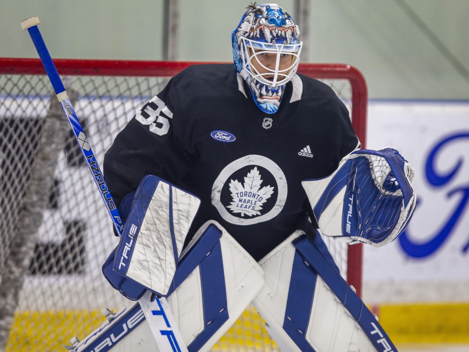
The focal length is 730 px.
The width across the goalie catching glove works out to 1 foot.
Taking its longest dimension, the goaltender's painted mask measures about 1 foot.
